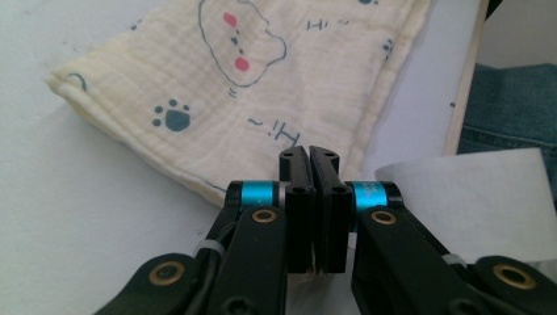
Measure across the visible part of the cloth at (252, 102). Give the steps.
Physical size ≈ 15.2 cm
Opposite edges: (68, 102), (384, 102)
Size in the image = 384 - 68 = 316 px
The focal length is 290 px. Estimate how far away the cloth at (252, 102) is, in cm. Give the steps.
Distance from the camera = focal length · physical size / size in the image = 290 · 15.2 / 316 = 13.9 cm
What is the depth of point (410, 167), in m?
0.100
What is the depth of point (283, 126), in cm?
12.9
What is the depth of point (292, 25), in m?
0.181
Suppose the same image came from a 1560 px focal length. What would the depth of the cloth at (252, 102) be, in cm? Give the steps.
Distance from the camera = focal length · physical size / size in the image = 1560 · 15.2 / 316 = 75.0 cm
